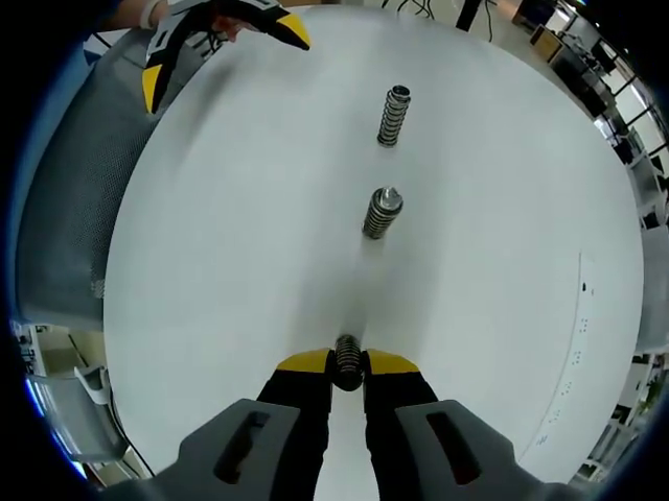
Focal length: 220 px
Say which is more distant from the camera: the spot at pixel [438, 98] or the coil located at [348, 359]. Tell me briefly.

The spot at pixel [438, 98].

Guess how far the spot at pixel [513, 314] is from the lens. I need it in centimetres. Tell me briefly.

Depth: 14.6 cm.

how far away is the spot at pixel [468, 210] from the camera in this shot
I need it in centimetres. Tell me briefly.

Maybe 15.8 cm.

